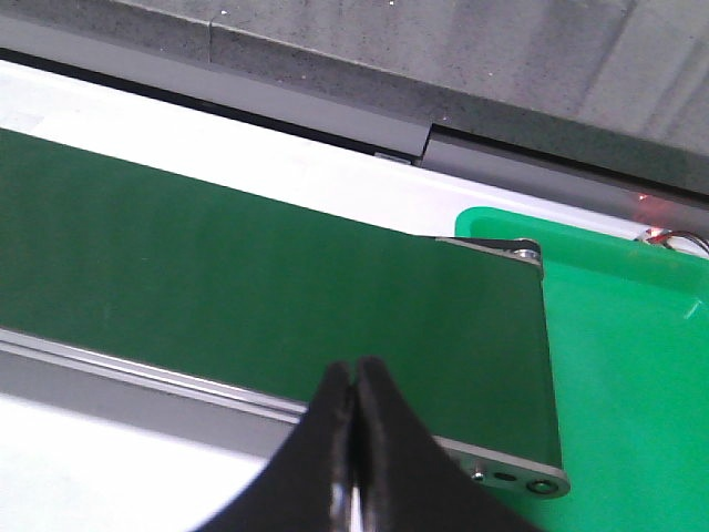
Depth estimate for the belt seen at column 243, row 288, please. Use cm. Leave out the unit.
32.0
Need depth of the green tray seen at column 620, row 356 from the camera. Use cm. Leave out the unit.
42.6
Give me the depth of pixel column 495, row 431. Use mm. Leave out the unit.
284
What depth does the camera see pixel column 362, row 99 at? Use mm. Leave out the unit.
510
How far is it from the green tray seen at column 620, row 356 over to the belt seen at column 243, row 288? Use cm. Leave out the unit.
29.8
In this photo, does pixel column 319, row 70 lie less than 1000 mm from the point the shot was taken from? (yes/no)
Yes
